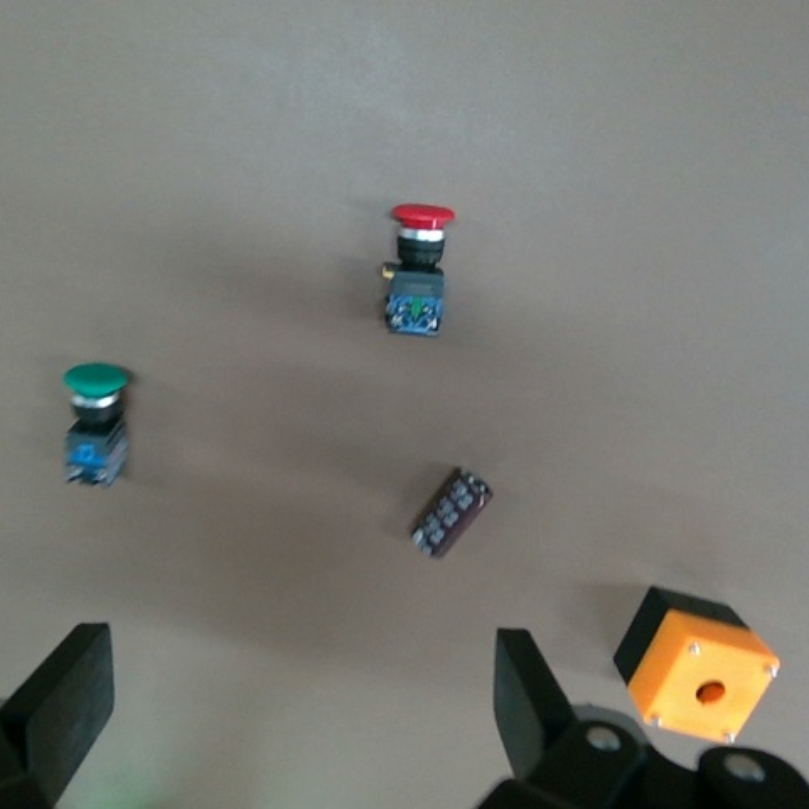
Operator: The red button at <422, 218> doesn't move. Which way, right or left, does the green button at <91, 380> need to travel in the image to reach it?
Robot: right
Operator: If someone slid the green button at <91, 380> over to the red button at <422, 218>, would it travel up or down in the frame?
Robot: up
